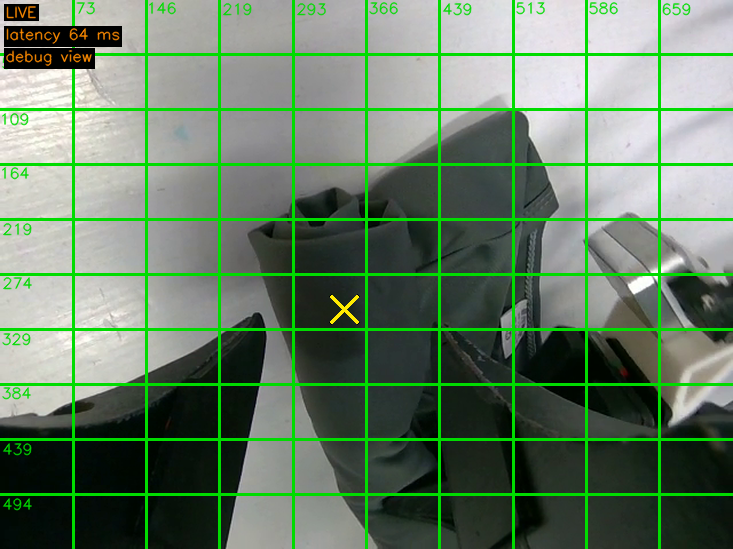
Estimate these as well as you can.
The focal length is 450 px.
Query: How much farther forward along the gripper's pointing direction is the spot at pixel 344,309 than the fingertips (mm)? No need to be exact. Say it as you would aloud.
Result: eighteen millimetres
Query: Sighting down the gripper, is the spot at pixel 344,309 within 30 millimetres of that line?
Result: yes
